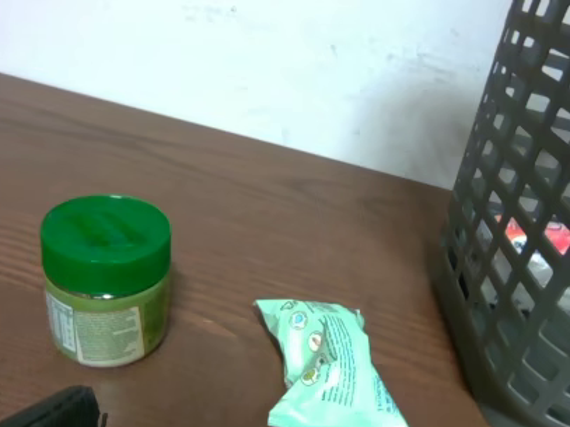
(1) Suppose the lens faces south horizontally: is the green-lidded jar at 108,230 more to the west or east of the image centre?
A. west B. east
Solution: B
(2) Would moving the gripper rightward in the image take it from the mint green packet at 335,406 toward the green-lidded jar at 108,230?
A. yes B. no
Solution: B
